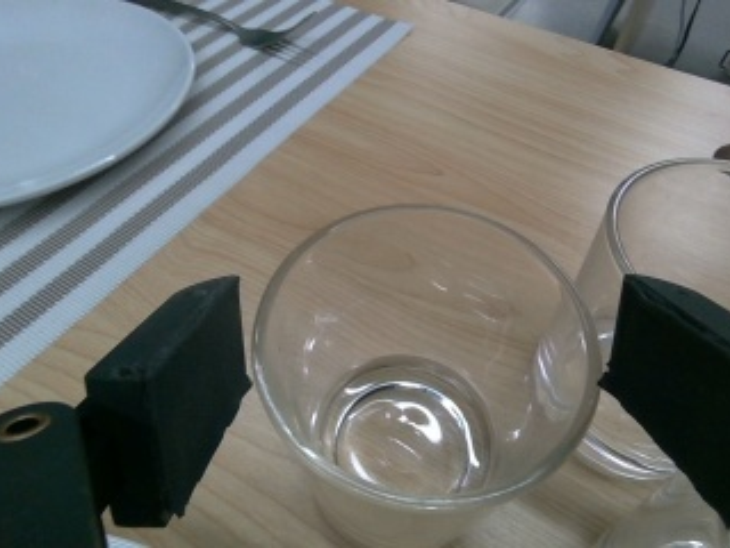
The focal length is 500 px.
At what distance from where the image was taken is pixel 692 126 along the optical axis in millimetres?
289

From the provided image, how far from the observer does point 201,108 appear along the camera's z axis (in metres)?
0.29

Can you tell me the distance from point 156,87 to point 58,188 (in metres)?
0.09

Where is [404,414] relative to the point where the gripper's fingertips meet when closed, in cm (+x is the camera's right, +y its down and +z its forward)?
(-0.1, 3.7, 4.0)

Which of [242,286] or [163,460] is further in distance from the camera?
[242,286]

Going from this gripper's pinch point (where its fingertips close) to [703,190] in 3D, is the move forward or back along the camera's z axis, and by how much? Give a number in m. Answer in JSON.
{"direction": "forward", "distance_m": 0.029}

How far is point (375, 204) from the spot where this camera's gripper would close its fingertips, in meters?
0.14

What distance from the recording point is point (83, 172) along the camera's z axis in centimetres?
23.3

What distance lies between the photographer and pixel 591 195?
0.25 meters

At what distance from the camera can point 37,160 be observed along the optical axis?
259mm

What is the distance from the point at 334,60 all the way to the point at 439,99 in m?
0.08

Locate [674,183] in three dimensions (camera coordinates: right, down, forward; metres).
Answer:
(0.089, -0.026, 0.139)

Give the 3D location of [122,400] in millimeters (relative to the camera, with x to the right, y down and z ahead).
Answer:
(-31, 16, 64)

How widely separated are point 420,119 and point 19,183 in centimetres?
21.1

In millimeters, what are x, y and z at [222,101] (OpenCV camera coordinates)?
(-84, -102, 298)

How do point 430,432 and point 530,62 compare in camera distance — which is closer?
point 430,432

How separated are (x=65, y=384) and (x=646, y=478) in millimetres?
211

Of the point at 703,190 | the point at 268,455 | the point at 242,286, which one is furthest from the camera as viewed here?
the point at 242,286

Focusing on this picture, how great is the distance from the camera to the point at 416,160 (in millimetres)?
267

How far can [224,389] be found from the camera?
8.5 centimetres

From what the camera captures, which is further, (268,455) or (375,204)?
(375,204)

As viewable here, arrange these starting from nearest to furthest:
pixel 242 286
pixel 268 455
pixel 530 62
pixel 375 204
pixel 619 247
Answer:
pixel 619 247 < pixel 268 455 < pixel 242 286 < pixel 375 204 < pixel 530 62

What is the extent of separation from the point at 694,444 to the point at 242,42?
35.0cm

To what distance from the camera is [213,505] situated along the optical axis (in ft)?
0.53

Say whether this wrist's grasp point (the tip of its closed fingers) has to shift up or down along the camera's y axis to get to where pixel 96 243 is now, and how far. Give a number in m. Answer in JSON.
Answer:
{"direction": "up", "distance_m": 0.020}

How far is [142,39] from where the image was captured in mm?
317
